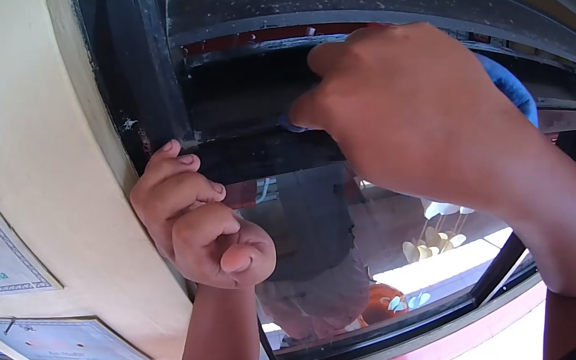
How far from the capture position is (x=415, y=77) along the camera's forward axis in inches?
4.49

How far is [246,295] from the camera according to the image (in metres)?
0.246

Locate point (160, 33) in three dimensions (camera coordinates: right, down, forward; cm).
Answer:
(-8.2, -9.9, 15.8)

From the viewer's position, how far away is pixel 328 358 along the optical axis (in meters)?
0.709

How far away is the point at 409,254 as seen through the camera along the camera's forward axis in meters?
0.575

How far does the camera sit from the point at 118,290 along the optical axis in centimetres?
23.0

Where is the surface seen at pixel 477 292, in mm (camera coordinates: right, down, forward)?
(639, 351, 743)

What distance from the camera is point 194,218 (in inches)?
5.61

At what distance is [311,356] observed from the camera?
705 mm

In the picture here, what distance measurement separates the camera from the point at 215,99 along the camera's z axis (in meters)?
0.217

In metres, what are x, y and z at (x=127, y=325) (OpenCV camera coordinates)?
(-0.201, 0.180, 0.282)

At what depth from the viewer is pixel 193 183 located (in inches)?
6.03
